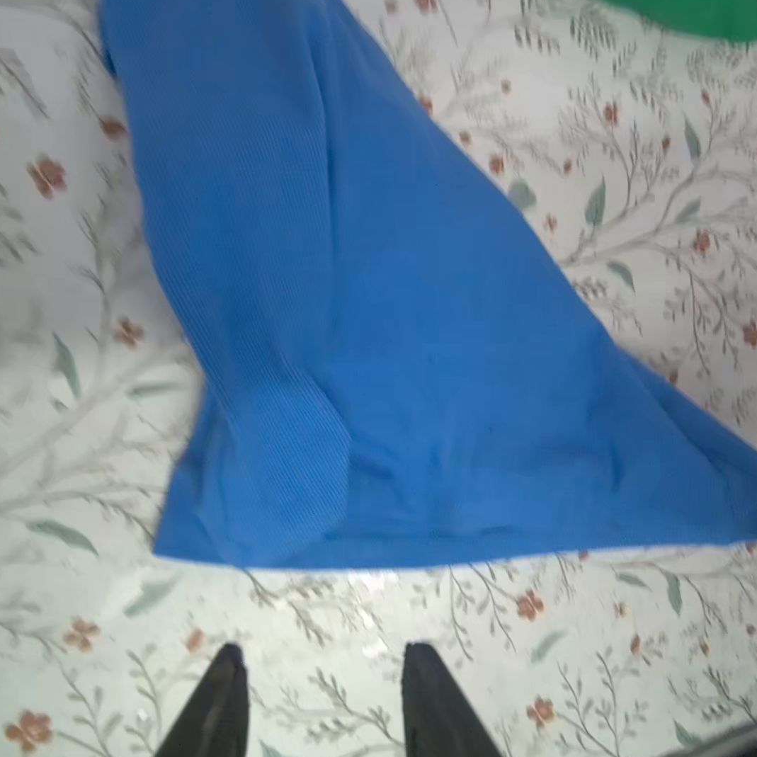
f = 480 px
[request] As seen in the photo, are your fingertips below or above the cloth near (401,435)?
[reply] below
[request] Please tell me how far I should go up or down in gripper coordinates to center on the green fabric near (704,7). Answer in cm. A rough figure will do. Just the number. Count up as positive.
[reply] 16
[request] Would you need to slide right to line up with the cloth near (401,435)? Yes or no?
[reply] yes
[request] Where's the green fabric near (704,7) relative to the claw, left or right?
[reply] right
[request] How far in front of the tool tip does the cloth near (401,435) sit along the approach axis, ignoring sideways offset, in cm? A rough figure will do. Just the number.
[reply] 17
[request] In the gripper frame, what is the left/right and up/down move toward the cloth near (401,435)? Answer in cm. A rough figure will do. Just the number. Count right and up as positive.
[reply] 4, -5
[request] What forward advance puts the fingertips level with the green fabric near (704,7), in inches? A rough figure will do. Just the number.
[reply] 12
